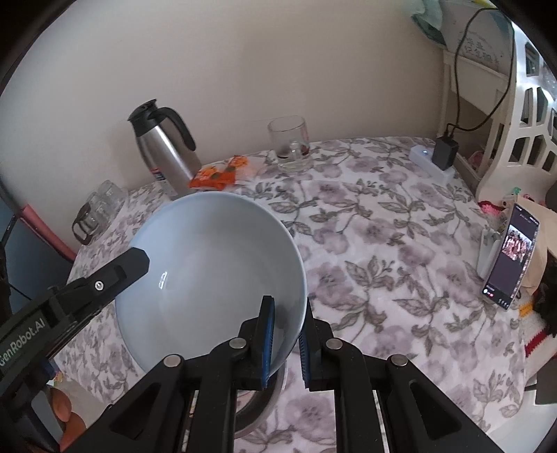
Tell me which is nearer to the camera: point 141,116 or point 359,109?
point 141,116

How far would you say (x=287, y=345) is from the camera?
0.301ft

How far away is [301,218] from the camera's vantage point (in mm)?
385

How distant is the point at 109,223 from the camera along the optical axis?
0.56m

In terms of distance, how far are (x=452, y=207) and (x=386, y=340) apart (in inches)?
11.63

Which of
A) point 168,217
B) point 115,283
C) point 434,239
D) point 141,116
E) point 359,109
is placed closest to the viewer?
point 115,283

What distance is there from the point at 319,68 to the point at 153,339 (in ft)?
1.90

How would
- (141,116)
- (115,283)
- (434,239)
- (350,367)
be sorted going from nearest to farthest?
(350,367)
(115,283)
(434,239)
(141,116)

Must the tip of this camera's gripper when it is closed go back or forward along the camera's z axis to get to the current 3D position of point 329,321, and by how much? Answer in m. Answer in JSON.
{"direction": "forward", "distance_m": 0.149}

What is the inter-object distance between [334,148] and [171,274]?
1.587 ft

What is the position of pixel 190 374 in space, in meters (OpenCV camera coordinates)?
(-0.033, 0.046, 0.062)

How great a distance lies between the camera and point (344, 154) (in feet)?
1.53

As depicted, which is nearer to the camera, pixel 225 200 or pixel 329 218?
pixel 225 200

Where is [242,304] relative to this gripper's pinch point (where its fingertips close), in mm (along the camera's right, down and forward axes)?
(-29, 4, 14)

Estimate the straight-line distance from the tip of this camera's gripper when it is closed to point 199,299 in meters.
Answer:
0.07

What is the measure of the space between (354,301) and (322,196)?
0.21 m

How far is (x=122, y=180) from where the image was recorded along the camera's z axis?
25.22 inches

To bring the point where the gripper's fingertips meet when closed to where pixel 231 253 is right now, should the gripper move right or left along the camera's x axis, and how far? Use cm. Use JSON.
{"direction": "left", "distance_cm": 3.6}

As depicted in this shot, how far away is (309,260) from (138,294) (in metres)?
0.26

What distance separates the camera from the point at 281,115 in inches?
19.37

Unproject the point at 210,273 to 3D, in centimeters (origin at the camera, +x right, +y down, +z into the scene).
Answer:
(-5.2, 2.0, 14.9)

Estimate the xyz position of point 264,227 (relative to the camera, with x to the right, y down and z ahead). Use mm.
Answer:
(-10, -10, 122)

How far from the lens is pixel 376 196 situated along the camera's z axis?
0.38 meters

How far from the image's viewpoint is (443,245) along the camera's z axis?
0.29 meters

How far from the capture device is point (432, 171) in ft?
1.19

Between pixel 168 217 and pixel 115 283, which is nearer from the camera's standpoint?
pixel 115 283

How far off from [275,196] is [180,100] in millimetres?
394
